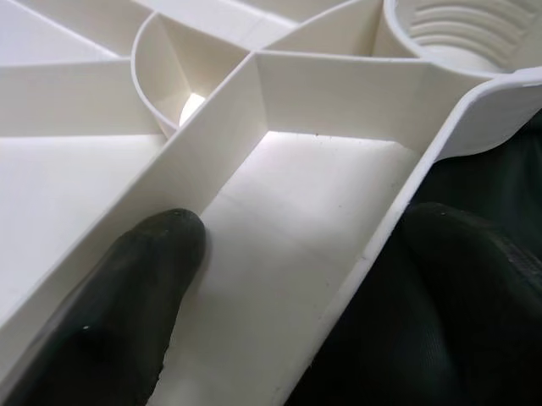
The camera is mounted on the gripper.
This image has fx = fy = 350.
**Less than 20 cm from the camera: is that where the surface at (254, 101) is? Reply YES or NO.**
YES.

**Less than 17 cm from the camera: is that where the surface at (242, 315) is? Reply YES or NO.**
YES.

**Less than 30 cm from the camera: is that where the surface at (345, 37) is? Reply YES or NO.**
YES.

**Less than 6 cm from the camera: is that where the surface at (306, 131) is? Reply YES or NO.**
NO.

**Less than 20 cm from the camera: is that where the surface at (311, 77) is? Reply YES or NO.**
YES.

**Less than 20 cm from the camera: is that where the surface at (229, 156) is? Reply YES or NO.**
YES.

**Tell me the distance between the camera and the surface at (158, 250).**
Around 7.3 cm.

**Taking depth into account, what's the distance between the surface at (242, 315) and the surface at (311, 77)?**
Around 7.4 cm.

